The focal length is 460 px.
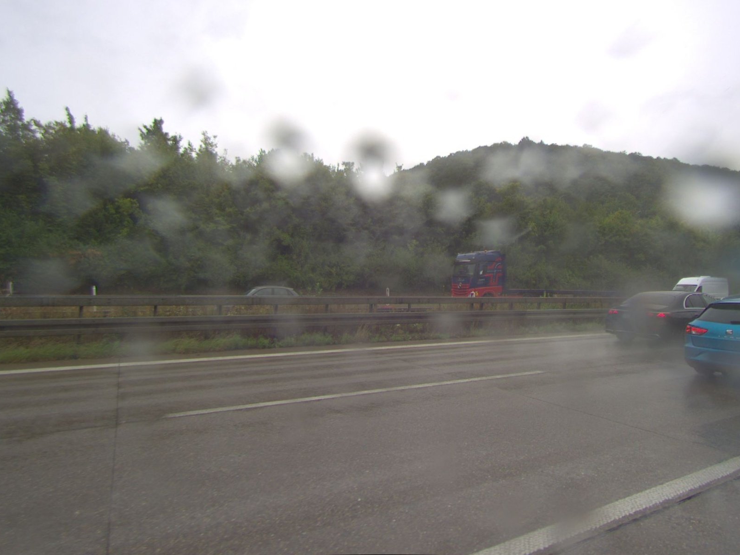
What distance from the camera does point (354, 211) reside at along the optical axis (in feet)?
144

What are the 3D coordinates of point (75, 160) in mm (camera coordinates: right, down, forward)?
(-21127, -8034, 33485)

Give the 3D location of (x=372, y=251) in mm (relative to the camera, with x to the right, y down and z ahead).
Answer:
(236, -2385, 43004)

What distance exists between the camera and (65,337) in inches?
347

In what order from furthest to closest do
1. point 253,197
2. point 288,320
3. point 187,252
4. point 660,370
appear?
point 253,197 > point 187,252 > point 288,320 > point 660,370

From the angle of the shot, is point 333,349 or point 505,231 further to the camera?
point 505,231

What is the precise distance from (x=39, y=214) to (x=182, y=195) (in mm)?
9411

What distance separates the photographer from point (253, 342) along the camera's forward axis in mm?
10307

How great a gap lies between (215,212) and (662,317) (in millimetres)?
34698

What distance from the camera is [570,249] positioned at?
57.0 meters

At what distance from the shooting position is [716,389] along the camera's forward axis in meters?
6.04

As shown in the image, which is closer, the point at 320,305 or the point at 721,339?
the point at 721,339

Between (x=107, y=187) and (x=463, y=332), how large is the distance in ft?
102

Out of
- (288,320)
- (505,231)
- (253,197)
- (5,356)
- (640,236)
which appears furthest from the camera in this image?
(640,236)

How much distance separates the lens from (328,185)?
43.8m

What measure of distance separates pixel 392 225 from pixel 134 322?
3785 centimetres

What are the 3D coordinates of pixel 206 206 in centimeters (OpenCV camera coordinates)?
(-1304, -539, 3687)

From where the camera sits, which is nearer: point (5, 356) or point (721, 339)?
point (721, 339)

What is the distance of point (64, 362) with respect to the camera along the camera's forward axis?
7.85 metres

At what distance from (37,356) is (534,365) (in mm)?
8932

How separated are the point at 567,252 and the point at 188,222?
43.6 meters

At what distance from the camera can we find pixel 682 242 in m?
66.5

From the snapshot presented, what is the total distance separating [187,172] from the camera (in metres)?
39.1
